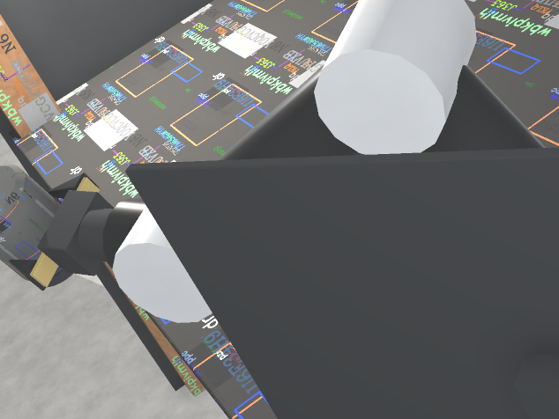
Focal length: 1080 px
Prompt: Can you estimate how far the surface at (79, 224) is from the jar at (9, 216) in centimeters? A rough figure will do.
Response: 7

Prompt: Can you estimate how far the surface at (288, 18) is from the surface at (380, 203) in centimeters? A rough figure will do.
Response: 130

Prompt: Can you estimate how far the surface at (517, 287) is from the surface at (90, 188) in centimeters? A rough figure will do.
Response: 56

